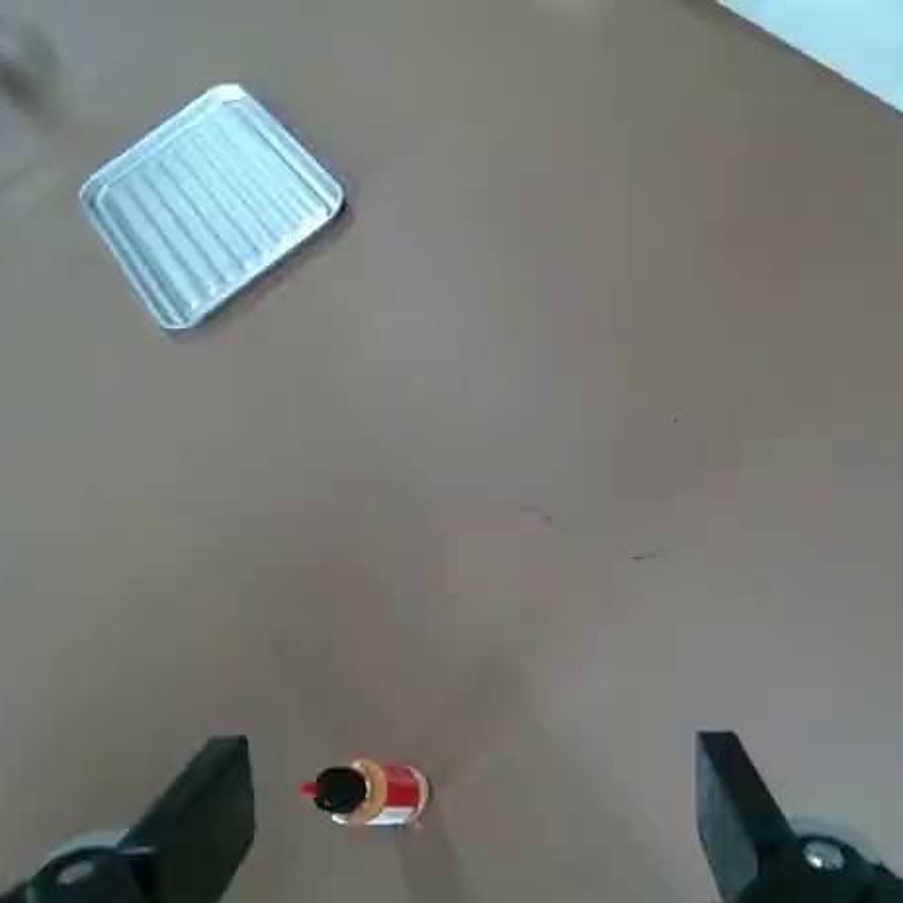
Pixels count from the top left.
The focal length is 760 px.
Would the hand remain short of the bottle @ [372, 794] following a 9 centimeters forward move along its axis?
Yes
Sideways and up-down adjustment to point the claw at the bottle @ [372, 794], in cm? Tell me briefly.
6.9 centimeters left and 13.7 centimeters down to line up with the bottle @ [372, 794].
